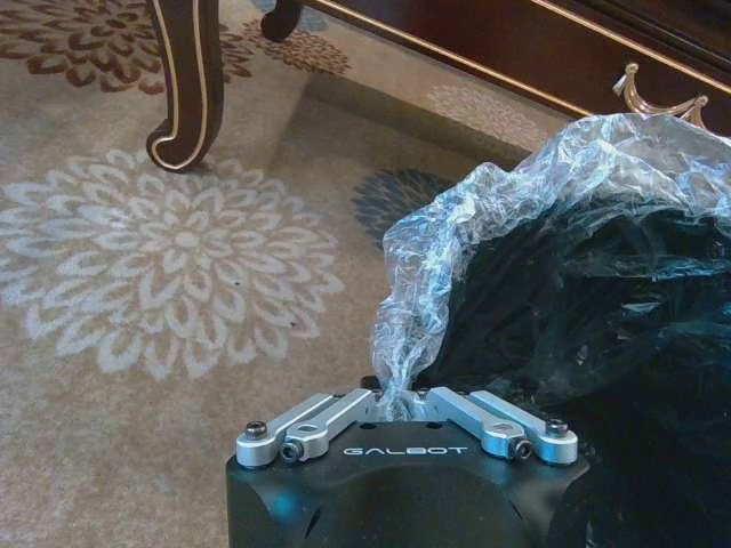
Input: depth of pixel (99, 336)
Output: 51.0 cm
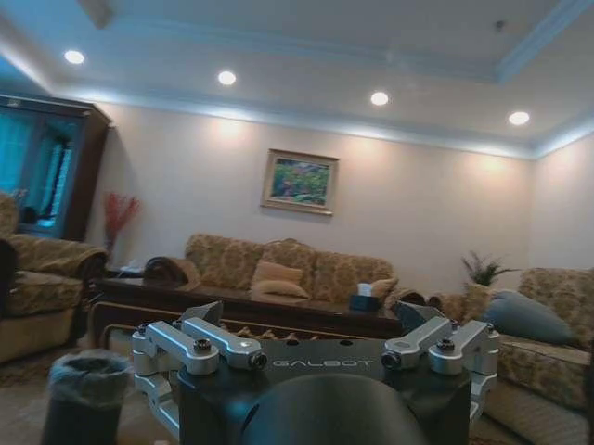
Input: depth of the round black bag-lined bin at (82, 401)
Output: 112.8 cm
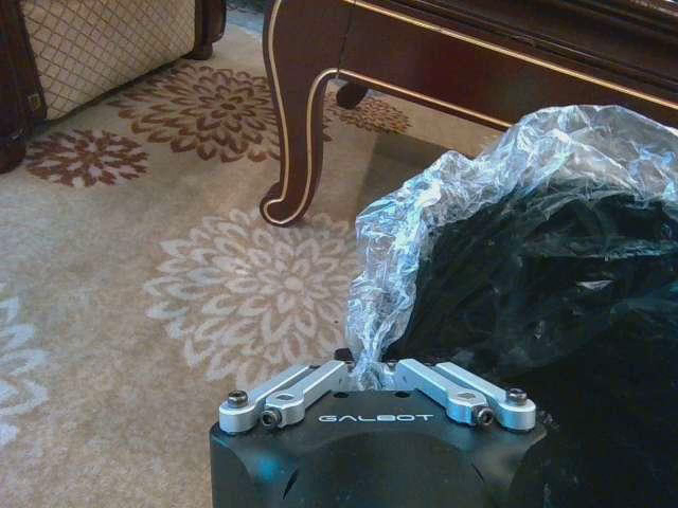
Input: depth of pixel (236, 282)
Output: 71.0 cm
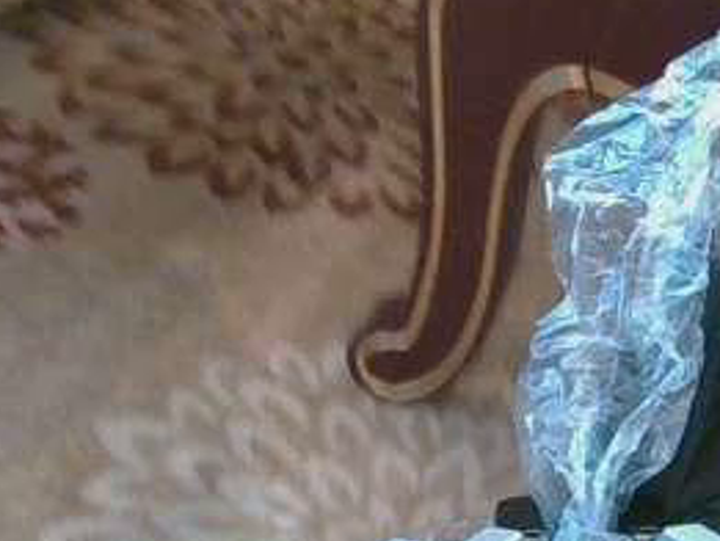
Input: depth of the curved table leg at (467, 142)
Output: 74.3 cm
